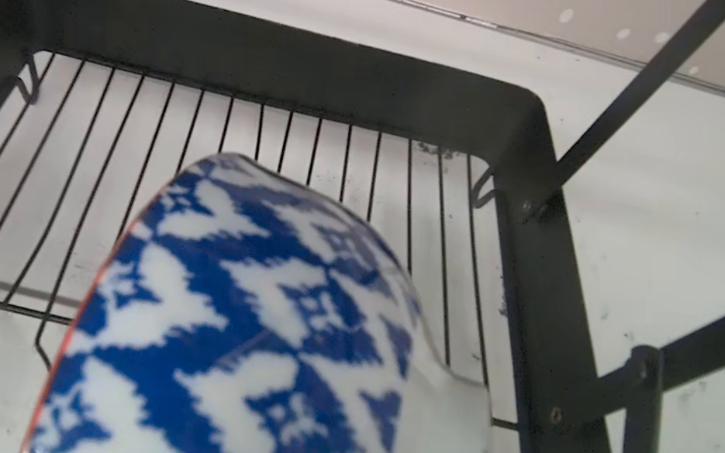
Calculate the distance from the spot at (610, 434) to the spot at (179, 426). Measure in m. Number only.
0.182
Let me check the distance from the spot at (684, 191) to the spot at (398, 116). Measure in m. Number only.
0.217
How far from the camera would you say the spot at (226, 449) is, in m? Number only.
0.062
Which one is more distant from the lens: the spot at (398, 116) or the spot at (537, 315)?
spot at (398, 116)
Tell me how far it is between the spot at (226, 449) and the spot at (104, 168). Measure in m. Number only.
0.233
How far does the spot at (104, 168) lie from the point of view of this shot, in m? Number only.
0.254
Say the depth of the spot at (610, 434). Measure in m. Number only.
0.203
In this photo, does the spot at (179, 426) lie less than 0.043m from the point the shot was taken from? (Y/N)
N
